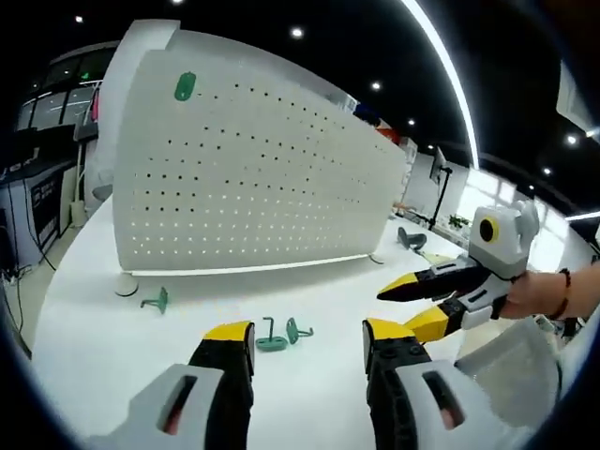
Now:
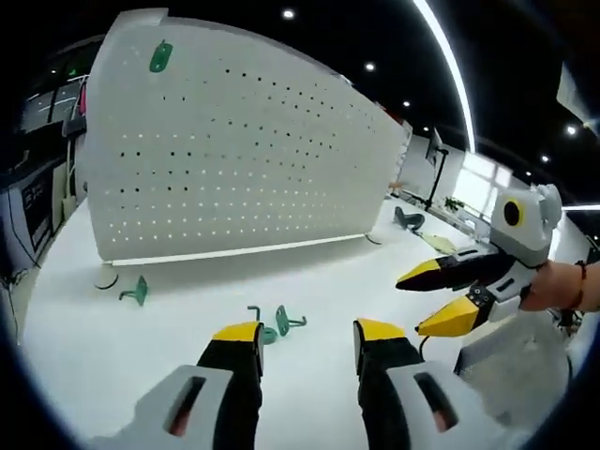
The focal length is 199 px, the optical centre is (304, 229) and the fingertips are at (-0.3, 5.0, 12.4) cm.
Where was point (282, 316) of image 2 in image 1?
[292, 327]
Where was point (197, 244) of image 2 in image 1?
[214, 260]
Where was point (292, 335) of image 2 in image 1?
[300, 344]
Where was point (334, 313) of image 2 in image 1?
[337, 324]
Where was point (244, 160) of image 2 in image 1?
[257, 185]
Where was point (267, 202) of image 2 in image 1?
[278, 224]
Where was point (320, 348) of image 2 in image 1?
[325, 355]
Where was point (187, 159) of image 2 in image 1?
[205, 183]
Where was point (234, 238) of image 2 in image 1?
[248, 256]
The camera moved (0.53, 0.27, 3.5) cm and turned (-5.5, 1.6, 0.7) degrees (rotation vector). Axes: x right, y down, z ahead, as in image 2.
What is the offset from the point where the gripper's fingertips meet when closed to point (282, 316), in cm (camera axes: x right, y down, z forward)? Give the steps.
Same point in image 1: (292, 327)
Lens distortion: too large to triangulate
Estimated depth: about 23.8 cm
Right of the camera: about -2.9 cm
Down from the camera: about 11.2 cm
Offset = (right, down, depth) - fingertips = (-2.9, 11.2, 23.8) - (-0.3, 5.0, 12.4) = (-2.6, 6.2, 11.4) cm
If I closed now, would that point be between the fingertips? no
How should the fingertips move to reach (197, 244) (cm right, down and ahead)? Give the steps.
Same point in image 1: (214, 260)
Lens distortion: too large to triangulate
Estimated depth: about 30.0 cm
Right of the camera: about -18.2 cm
Down from the camera: about 2.4 cm
Offset = (right, down, depth) - fingertips = (-18.2, 2.4, 30.0) - (-0.3, 5.0, 12.4) = (-17.9, -2.6, 17.6) cm
If I closed now, would that point be between the fingertips? no
